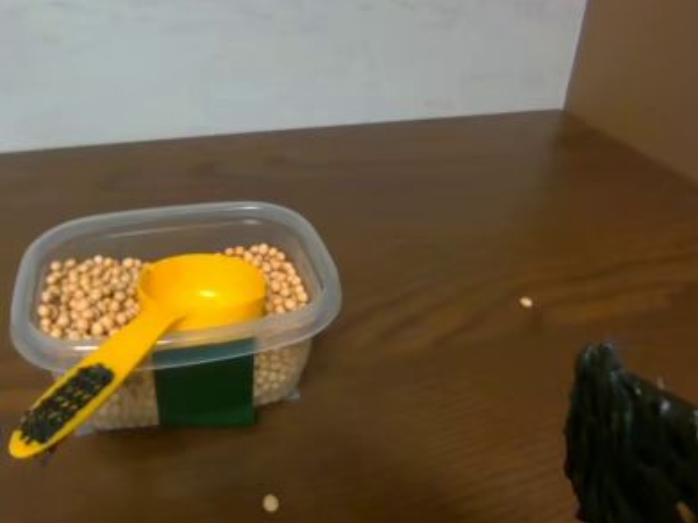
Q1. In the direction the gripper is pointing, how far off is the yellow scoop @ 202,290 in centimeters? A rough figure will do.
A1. about 19 centimeters

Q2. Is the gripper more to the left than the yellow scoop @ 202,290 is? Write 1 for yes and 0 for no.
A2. 0

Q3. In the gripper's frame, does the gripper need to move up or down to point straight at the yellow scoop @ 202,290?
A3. down

